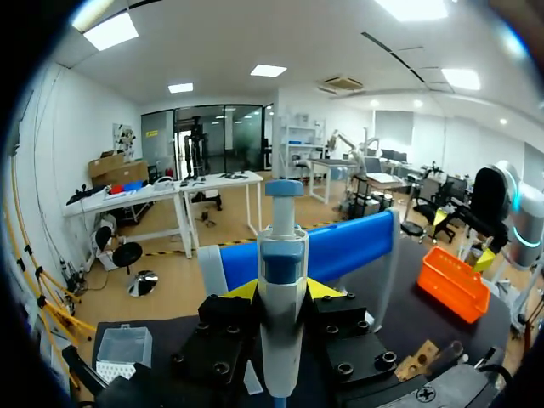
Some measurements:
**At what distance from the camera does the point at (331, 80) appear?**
304.3 centimeters.

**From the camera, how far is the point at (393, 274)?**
27.4 centimeters.

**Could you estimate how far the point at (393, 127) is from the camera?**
453.2 centimeters.

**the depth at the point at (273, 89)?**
422.5 centimeters.

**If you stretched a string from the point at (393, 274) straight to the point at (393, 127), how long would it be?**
616.4 centimeters.

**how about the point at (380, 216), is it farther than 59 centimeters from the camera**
No.

